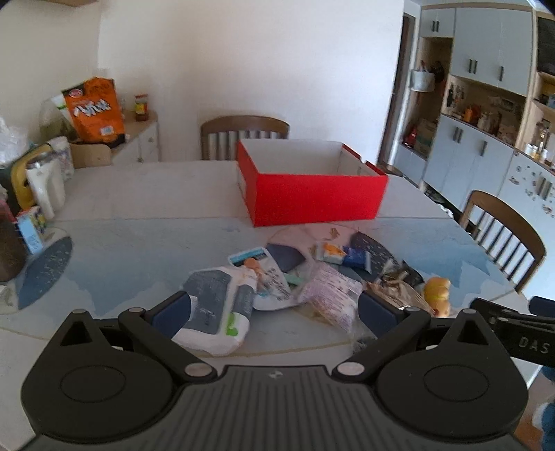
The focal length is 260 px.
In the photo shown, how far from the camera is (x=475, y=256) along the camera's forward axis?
1.569 feet

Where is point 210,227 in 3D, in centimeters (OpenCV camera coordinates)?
(-11.9, -0.7, 47.4)

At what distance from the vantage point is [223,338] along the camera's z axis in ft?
0.822

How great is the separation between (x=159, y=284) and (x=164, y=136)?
1.149 m

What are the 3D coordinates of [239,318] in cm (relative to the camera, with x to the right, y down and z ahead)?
(-3.7, 9.3, 26.3)

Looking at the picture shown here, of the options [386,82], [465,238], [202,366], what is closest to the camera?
[202,366]

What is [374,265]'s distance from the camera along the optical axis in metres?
0.428

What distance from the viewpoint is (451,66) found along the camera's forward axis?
5.829ft

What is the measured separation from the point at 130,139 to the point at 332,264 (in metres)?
0.870

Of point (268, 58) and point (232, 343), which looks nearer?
point (232, 343)

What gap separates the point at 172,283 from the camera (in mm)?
352

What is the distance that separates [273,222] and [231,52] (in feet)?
3.431

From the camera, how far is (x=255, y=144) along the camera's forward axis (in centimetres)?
59.5

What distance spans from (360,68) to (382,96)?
8.51 inches

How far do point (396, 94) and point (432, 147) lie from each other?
92.3 centimetres

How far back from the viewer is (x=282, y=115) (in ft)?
4.218

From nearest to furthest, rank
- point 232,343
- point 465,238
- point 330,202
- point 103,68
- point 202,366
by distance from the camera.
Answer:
point 202,366 < point 232,343 < point 330,202 < point 465,238 < point 103,68

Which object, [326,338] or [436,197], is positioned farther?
[436,197]

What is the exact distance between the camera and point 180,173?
2.134 ft

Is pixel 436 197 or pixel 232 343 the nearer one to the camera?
pixel 232 343

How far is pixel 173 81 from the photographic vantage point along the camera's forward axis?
3.533ft

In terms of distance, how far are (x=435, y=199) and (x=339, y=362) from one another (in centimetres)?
282.0

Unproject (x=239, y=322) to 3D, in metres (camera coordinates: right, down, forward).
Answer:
(-0.037, 0.096, 0.260)
